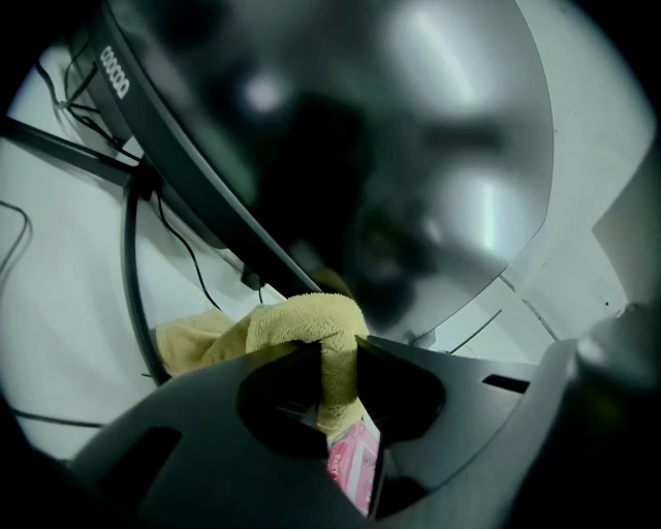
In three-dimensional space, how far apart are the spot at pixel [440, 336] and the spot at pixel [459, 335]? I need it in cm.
That's roughly 35.5 cm.
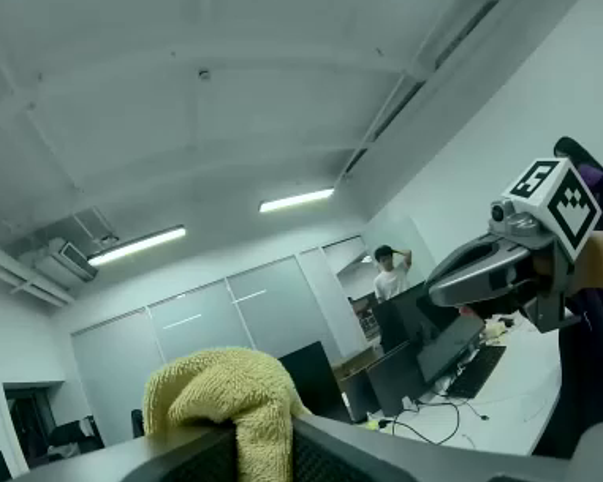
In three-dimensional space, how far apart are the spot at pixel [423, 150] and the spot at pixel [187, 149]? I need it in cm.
That's roughly 318.3 cm.
